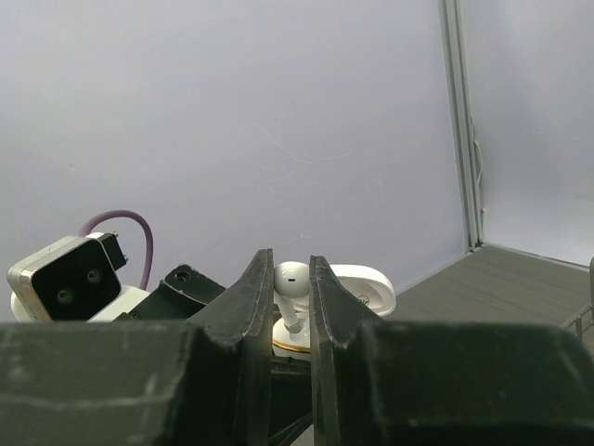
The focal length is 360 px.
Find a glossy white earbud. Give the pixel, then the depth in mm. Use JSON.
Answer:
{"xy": [292, 279], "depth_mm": 150}

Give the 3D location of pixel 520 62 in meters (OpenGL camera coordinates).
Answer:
(0.406, 0.292, -0.658)

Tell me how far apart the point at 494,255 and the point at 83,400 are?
2.826 ft

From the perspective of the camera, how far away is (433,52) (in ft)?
2.422

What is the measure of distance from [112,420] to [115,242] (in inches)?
8.64

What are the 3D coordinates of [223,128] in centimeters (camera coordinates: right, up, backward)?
(-12.3, 15.3, -59.3)

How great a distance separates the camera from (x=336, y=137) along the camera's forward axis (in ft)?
2.243

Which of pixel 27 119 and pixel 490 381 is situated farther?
pixel 27 119

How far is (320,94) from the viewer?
2.140 ft

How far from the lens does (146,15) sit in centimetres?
51.5

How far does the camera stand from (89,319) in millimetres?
202

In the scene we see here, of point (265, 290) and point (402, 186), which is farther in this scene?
point (402, 186)

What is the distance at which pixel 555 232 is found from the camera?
2.352 feet

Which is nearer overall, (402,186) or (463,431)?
(463,431)

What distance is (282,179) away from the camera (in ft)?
2.147

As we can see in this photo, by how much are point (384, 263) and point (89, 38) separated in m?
0.657

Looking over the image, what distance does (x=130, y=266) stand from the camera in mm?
574

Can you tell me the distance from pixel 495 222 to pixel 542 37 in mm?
392
